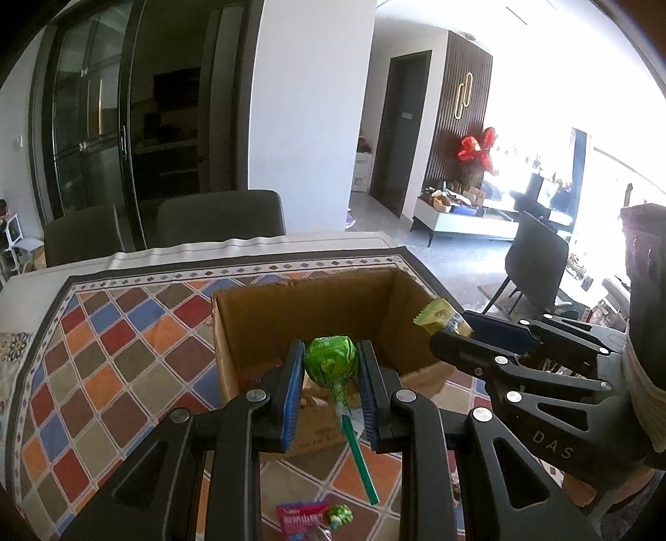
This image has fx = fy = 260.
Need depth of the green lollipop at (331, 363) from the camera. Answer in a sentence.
The camera is 0.12 m from the green lollipop at (331, 363).
